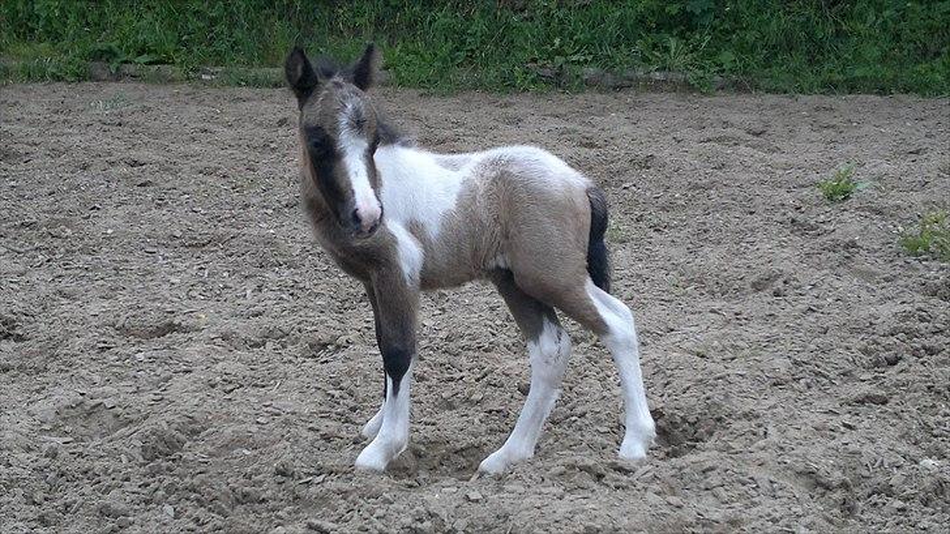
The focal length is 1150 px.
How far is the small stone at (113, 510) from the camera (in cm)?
406.2
